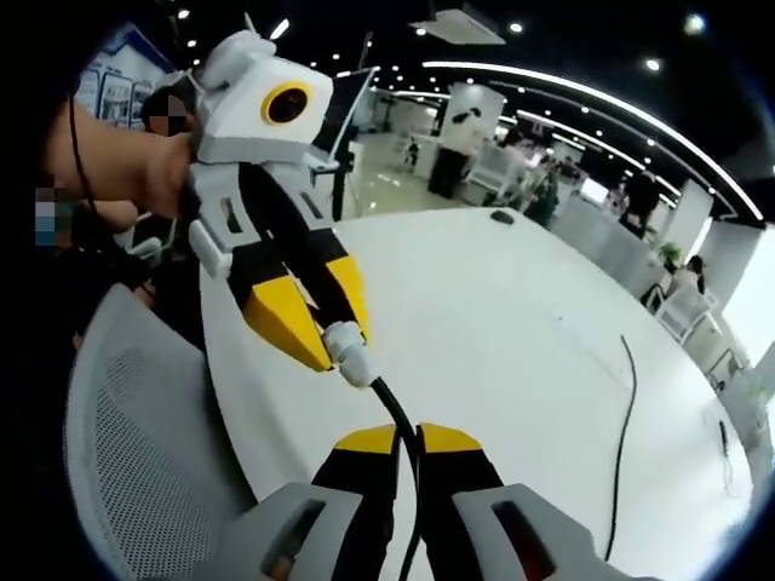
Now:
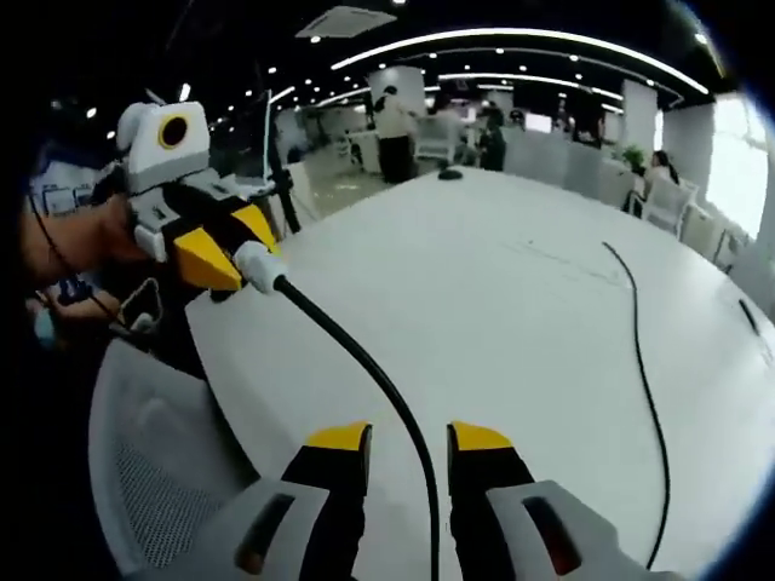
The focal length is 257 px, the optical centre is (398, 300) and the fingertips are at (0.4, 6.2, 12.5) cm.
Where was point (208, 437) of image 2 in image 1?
[195, 420]
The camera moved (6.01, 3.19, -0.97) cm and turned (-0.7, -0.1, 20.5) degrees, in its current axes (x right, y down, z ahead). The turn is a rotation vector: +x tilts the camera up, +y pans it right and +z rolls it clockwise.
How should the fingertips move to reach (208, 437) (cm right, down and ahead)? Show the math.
Match in image 1: (195, 420)
Lens distortion: too large to triangulate
Depth ≈ 21.3 cm
Right of the camera ≈ -22.9 cm
Down from the camera ≈ 16.6 cm
Offset = (right, down, depth) − fingertips = (-22.9, 16.6, 21.3) − (0.4, 6.2, 12.5) = (-23.3, 10.4, 8.8) cm
Is that point where the fingertips would close? no
